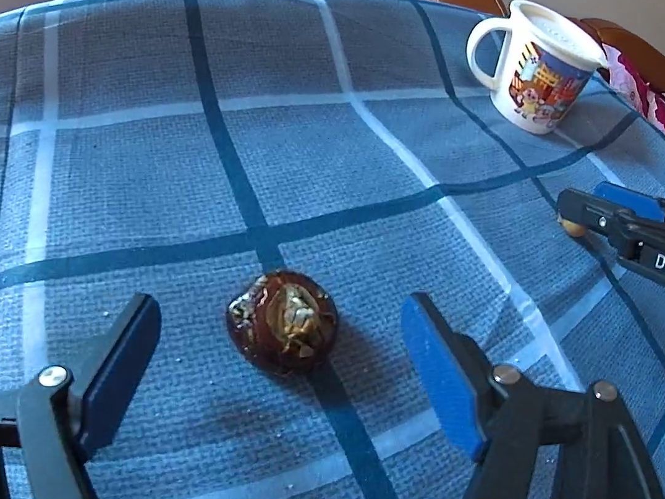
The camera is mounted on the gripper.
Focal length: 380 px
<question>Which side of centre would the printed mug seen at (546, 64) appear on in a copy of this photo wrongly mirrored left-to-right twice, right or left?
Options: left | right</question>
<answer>right</answer>
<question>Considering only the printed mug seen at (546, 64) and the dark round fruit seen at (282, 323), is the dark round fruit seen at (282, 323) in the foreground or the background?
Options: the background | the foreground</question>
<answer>the foreground</answer>
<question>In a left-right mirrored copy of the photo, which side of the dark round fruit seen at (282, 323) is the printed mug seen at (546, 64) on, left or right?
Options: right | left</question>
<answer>left</answer>
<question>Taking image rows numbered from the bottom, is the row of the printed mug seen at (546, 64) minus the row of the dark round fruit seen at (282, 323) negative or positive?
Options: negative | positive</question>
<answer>positive</answer>
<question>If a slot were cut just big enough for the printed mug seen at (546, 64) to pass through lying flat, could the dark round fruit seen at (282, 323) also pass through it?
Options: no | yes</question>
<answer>yes</answer>
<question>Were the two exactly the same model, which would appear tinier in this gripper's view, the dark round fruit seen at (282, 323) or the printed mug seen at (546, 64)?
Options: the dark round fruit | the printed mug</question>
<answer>the printed mug</answer>
